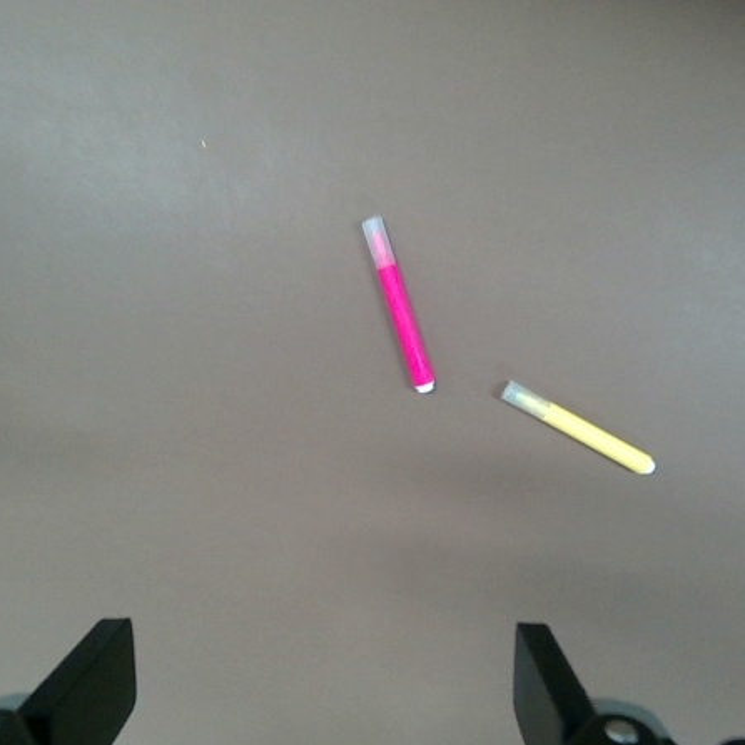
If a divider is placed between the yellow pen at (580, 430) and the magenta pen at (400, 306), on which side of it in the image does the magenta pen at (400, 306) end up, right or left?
Left
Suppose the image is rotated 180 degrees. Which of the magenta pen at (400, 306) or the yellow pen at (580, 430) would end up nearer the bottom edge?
The magenta pen
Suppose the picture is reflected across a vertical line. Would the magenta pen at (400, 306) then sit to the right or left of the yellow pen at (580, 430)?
Right
